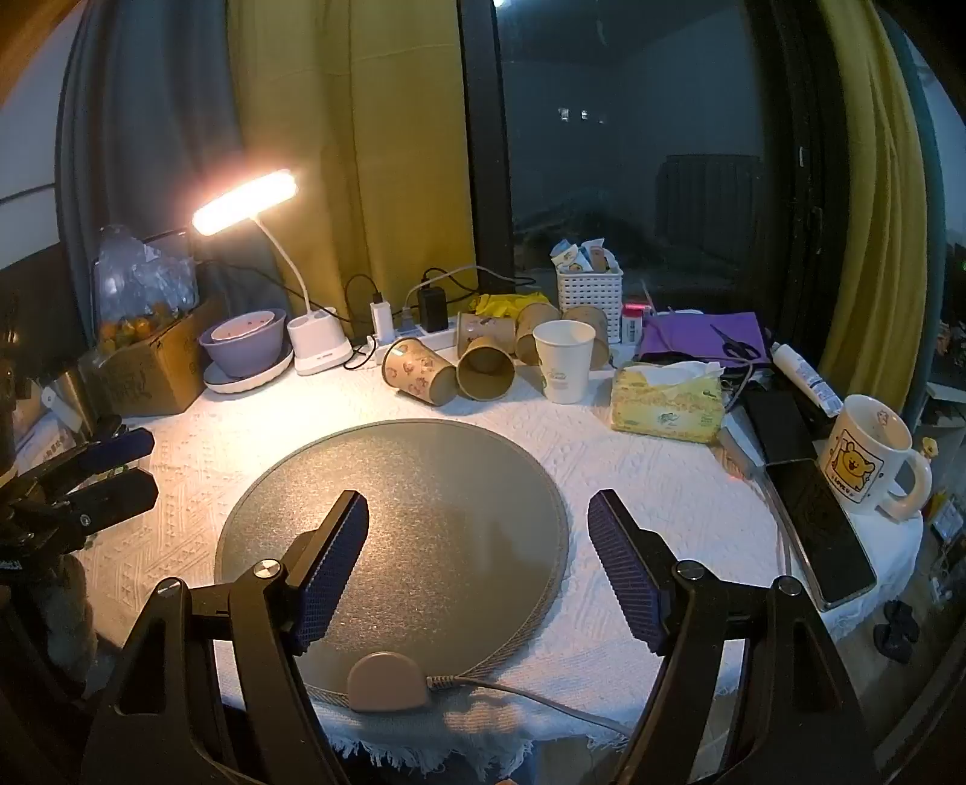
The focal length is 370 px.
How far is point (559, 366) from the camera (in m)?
0.41
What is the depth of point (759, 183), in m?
0.68
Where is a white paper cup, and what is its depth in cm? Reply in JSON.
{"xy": [564, 360], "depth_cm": 40.3}
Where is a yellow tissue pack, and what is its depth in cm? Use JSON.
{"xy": [667, 401], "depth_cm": 33.8}
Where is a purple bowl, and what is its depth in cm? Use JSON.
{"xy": [244, 344], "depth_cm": 49.9}
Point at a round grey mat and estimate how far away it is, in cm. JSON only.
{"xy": [393, 532], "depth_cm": 29.0}
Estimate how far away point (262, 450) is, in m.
0.40
